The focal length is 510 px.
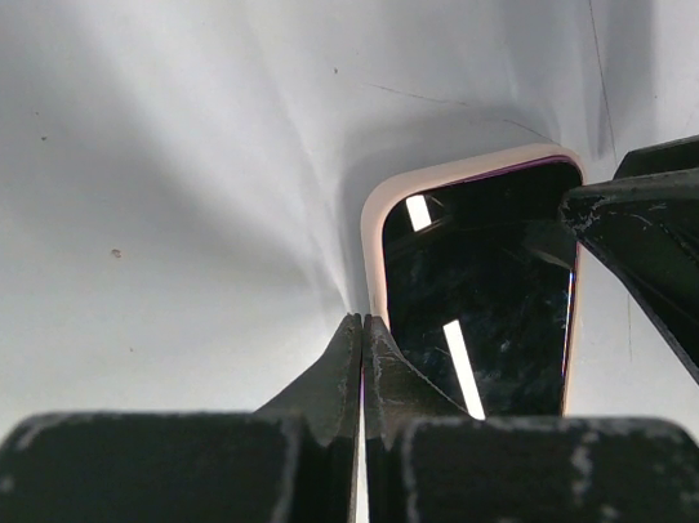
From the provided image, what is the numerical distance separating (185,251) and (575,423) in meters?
0.123

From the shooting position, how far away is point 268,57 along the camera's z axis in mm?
127

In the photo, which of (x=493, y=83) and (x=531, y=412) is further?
(x=531, y=412)

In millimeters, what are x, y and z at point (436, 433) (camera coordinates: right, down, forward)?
(6, 11, 33)

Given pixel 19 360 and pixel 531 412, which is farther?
pixel 531 412

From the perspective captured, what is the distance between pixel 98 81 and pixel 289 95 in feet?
0.147

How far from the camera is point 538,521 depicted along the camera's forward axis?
29 millimetres

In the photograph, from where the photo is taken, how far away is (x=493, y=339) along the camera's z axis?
0.172 m

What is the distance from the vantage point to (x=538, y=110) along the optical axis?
0.156 meters

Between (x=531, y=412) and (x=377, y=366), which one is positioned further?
(x=531, y=412)

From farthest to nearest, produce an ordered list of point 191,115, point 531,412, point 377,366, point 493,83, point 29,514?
point 531,412 > point 493,83 > point 191,115 > point 377,366 > point 29,514

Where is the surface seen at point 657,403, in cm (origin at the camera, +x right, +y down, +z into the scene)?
(15.0, 7.0, 23.8)

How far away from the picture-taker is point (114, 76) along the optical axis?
0.118 m

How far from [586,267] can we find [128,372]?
6.42 inches

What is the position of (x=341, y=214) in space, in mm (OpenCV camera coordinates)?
(-3, -14, 149)

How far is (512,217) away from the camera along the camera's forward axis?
0.509 feet

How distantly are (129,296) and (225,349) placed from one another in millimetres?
32

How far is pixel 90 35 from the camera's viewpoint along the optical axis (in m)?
0.114

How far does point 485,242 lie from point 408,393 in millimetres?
82

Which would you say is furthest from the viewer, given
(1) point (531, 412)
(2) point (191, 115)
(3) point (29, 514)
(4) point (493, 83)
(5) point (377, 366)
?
(1) point (531, 412)

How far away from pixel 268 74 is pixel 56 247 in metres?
0.070

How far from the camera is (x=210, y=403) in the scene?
16.1cm

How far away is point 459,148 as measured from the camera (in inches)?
6.01
